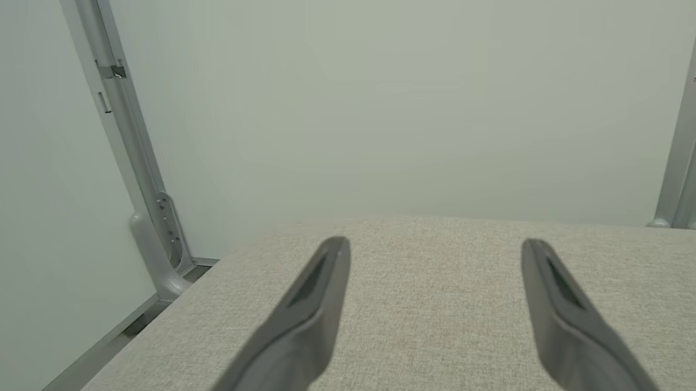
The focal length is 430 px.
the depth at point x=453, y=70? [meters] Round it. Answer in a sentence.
It's about 0.68 meters away.
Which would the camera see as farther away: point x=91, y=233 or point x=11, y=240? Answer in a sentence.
Point x=91, y=233, it's more distant.
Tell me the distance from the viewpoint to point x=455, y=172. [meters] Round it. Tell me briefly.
Roughly 0.74 meters.
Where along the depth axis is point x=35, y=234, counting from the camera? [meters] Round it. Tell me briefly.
0.69 meters.
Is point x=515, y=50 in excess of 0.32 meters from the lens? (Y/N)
Y.
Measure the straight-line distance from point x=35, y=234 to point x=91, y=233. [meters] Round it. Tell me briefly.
~0.09 meters
